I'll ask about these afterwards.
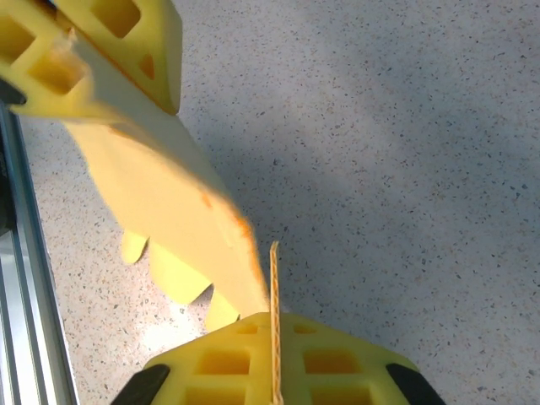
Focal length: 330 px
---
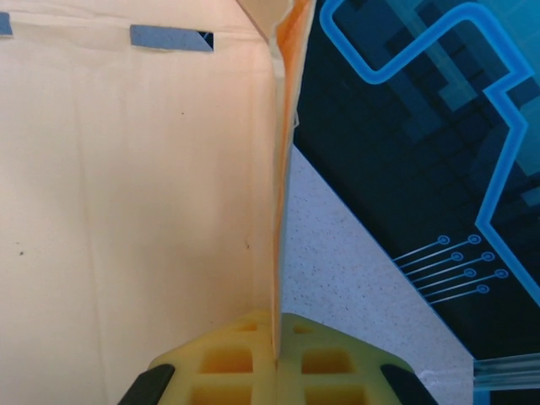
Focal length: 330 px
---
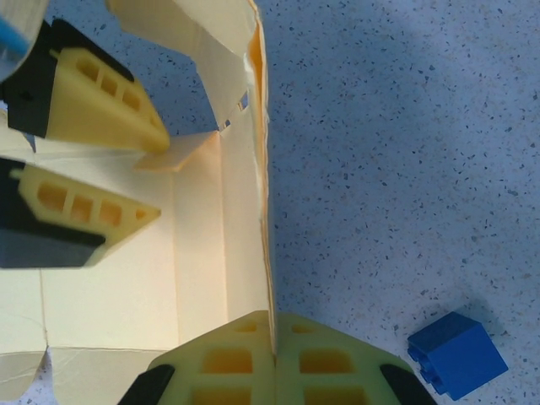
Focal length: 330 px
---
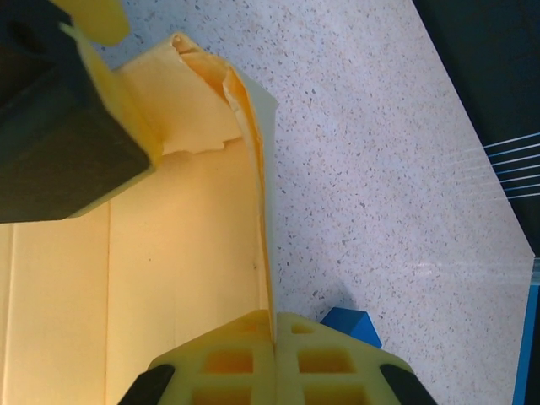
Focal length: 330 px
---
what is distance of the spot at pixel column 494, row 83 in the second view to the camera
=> 40.3 cm
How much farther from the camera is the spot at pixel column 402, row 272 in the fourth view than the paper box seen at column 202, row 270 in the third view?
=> 11.1 cm
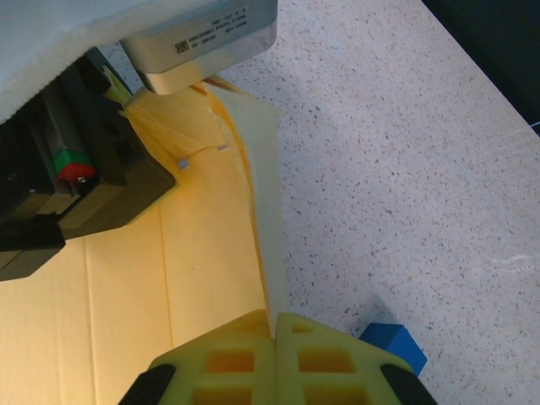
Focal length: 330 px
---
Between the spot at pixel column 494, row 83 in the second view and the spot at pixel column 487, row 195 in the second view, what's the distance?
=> 15.7 cm
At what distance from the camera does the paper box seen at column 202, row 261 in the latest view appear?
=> 16.1 cm
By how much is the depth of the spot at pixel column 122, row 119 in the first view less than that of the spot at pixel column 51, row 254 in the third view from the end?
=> 3.1 cm
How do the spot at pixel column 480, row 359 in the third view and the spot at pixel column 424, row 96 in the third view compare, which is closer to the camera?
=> the spot at pixel column 480, row 359 in the third view
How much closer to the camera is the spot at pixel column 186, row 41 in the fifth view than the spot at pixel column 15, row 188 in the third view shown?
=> 3.2 cm
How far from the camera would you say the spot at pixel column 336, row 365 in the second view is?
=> 7.2 cm
